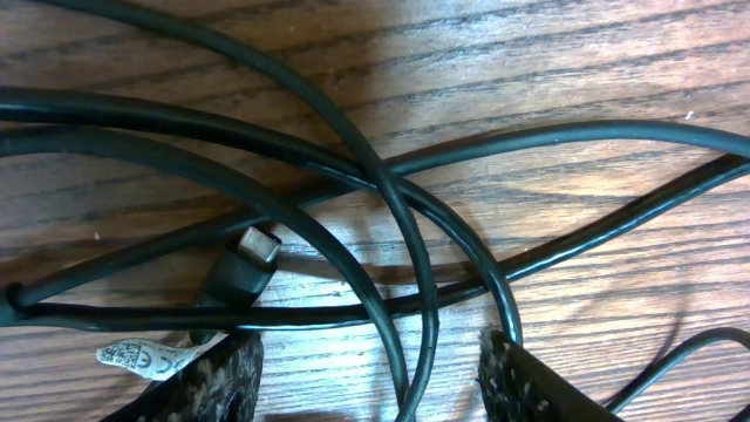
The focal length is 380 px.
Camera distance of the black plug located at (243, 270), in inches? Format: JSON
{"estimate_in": 3.3}
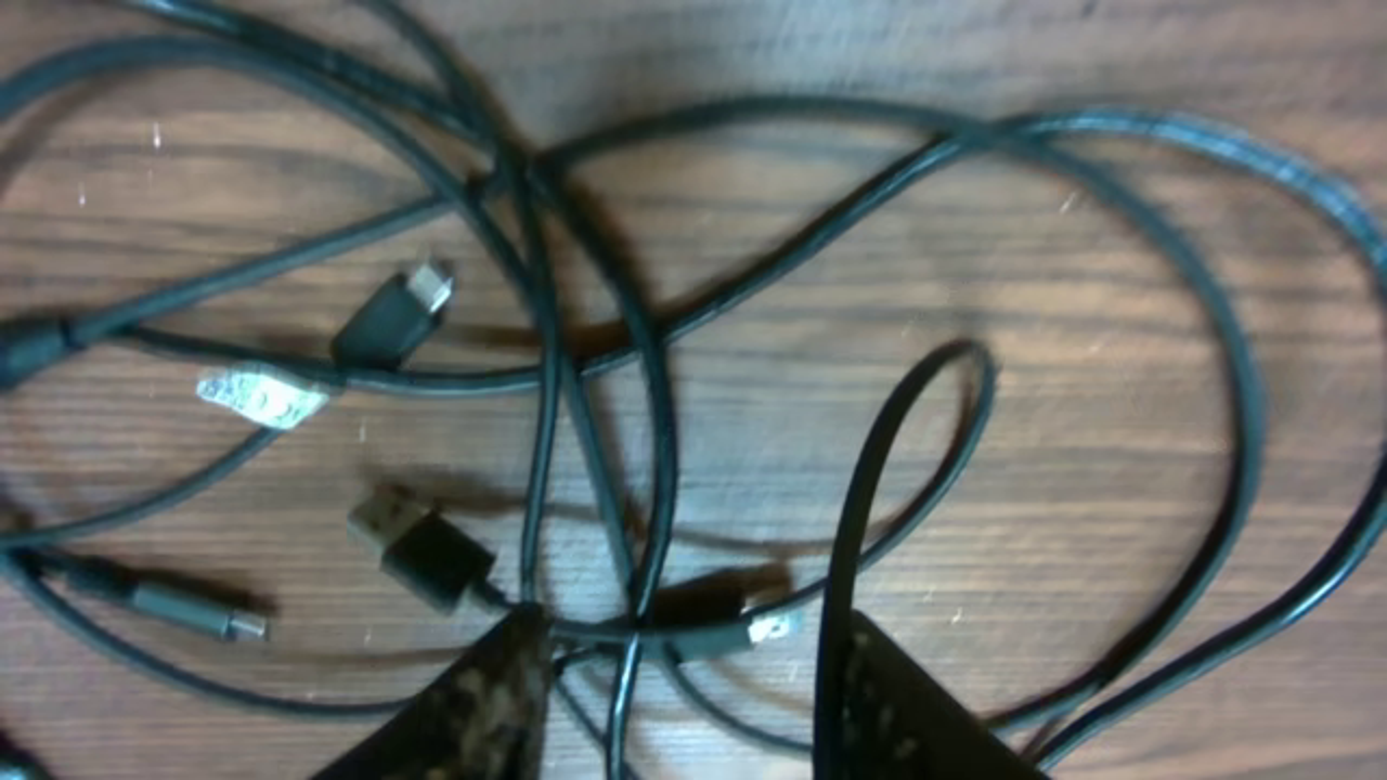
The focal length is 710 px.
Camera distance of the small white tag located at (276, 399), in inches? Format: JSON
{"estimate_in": 5.5}
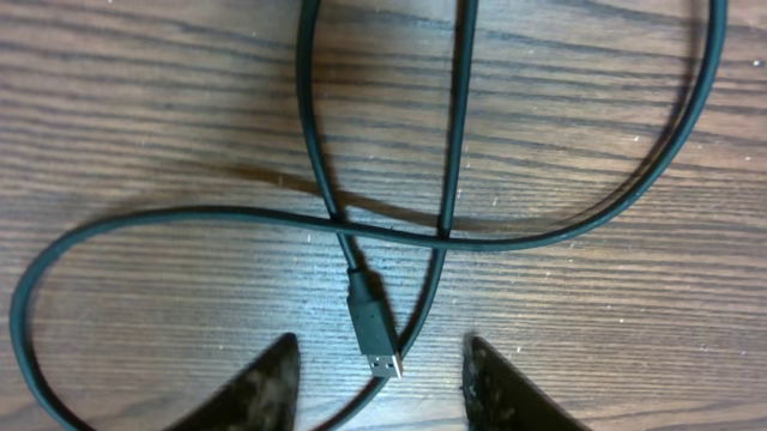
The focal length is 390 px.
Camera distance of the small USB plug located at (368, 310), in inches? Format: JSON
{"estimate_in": 5.5}
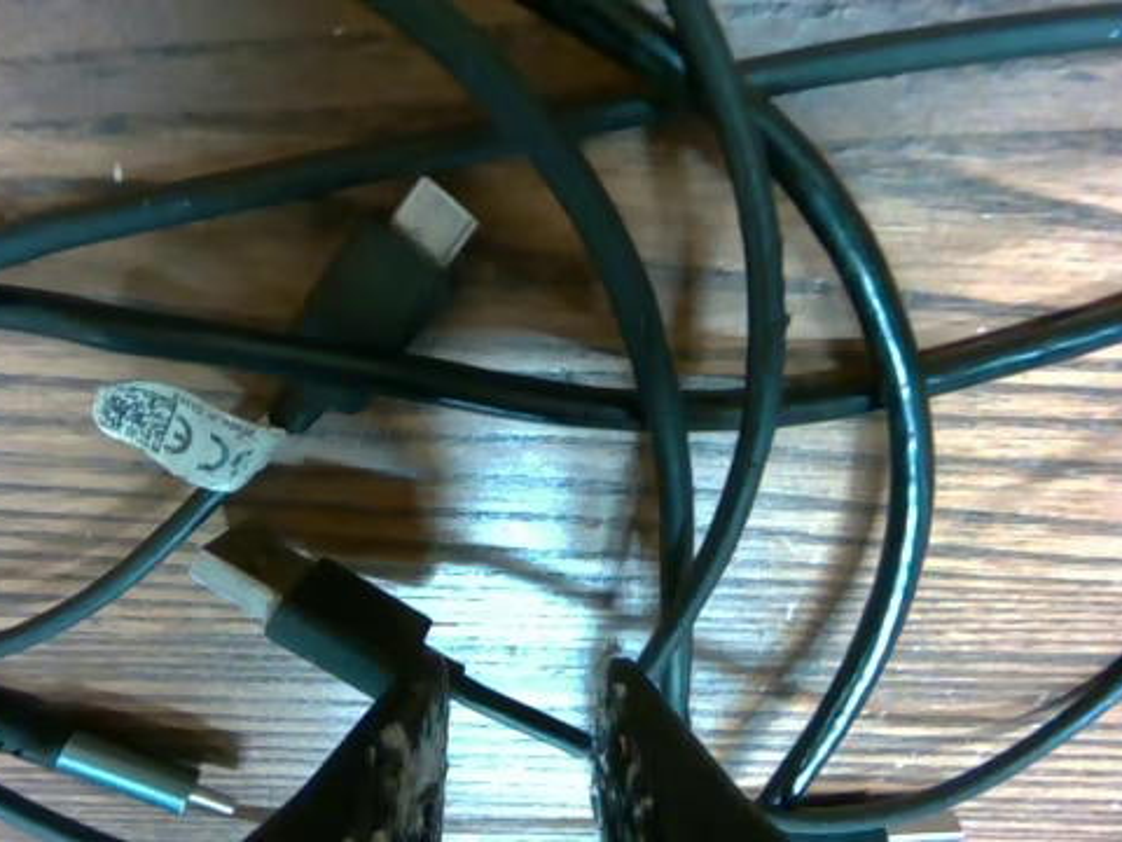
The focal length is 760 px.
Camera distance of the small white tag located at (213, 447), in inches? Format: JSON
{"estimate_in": 3.3}
